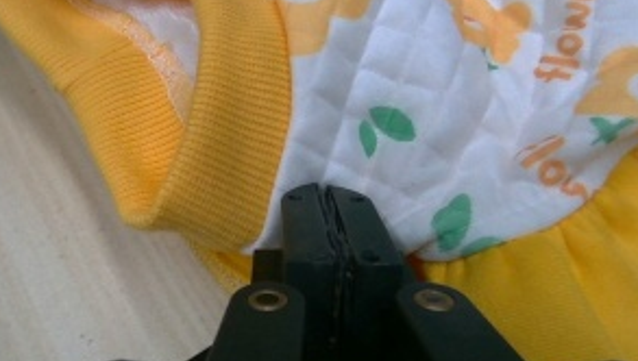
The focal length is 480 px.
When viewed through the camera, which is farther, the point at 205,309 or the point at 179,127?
the point at 205,309

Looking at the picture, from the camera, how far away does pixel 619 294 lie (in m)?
0.094

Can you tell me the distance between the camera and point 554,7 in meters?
0.110

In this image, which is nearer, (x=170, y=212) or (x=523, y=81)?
(x=170, y=212)

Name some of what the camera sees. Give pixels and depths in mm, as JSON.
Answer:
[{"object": "fabric", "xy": [471, 98], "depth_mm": 97}]

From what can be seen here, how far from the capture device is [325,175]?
3.62 inches

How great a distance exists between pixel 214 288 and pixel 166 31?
0.202ft

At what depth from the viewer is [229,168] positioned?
0.083 m

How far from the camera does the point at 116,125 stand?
0.295 ft

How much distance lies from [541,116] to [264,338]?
74 millimetres

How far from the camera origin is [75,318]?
0.361ft

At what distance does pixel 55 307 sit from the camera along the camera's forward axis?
111 mm

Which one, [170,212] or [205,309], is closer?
[170,212]

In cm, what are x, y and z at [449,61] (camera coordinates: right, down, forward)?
(2.5, -2.3, 9.5)

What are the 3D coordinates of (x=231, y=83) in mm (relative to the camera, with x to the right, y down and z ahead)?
(-15, -17, 83)

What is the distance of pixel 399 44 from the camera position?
0.094 meters

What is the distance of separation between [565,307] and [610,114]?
0.128 ft

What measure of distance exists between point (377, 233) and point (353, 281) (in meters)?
0.010
